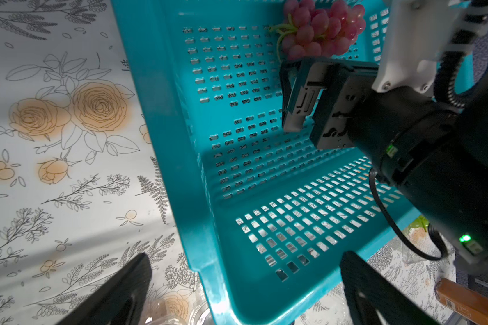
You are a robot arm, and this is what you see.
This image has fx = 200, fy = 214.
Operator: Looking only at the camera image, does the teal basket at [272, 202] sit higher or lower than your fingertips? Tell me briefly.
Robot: The teal basket at [272, 202] is higher in the camera image.
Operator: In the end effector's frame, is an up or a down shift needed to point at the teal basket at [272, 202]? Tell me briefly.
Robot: It's down.
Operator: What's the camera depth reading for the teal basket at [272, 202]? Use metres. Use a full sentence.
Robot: From the viewpoint of this photo, the teal basket is 0.212 m away.
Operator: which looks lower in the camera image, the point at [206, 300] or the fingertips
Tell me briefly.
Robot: The point at [206, 300] is lower in the camera image.
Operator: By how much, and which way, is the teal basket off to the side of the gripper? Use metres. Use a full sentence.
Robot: Relative to the jaws, the side-to-side position of the teal basket is 0.032 m right.
